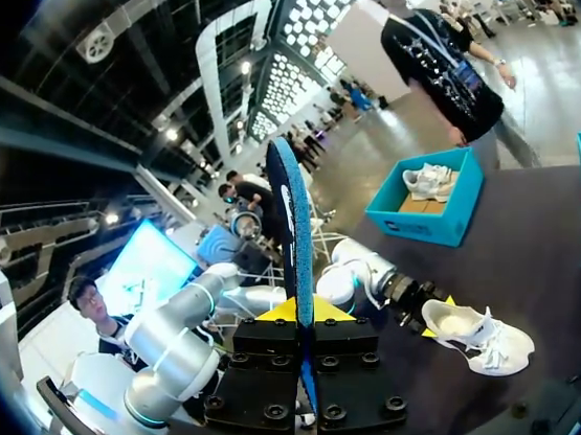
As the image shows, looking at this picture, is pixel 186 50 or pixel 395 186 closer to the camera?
pixel 395 186

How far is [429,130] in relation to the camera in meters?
2.619

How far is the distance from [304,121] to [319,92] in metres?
1.180

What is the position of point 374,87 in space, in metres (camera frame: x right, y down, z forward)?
(2.370, -3.813, 5.274)

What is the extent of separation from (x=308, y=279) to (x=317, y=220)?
2.488 metres

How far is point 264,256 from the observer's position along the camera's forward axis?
2801 mm

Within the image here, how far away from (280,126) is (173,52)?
14.847 feet

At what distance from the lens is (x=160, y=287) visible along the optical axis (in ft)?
5.417

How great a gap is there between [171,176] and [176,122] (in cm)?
196.0

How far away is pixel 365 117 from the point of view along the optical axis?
6.134 m

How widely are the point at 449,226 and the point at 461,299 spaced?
0.660 ft

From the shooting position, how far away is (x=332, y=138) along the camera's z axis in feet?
22.313

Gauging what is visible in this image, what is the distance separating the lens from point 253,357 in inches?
2.81

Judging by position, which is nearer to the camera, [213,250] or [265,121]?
[213,250]

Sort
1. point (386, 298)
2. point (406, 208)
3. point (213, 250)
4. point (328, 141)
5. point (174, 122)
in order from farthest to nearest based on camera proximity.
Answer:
point (328, 141)
point (174, 122)
point (213, 250)
point (406, 208)
point (386, 298)

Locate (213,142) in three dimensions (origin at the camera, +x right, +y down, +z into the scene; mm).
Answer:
(-2821, -2672, 7291)

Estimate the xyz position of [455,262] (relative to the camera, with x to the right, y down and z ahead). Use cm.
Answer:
(46.1, 13.1, 48.3)

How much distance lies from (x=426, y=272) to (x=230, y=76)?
7.425 meters

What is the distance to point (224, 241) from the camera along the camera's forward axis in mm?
3070

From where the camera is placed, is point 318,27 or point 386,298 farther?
point 318,27

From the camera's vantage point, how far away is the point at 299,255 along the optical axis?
92 millimetres

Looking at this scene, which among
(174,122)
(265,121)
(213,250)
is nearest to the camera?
(213,250)

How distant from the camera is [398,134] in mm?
3436
